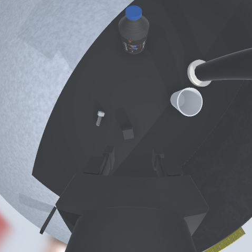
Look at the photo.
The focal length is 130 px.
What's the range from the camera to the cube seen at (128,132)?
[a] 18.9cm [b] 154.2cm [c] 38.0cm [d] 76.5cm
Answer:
[c]
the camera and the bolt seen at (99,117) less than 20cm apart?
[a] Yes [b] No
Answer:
[b]
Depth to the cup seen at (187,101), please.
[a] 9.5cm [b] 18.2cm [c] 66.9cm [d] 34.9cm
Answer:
[d]
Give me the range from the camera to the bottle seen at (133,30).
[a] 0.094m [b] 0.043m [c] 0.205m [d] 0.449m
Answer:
[c]
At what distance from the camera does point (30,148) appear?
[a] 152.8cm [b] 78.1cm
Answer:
[a]
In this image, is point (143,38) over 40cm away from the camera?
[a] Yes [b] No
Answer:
[b]
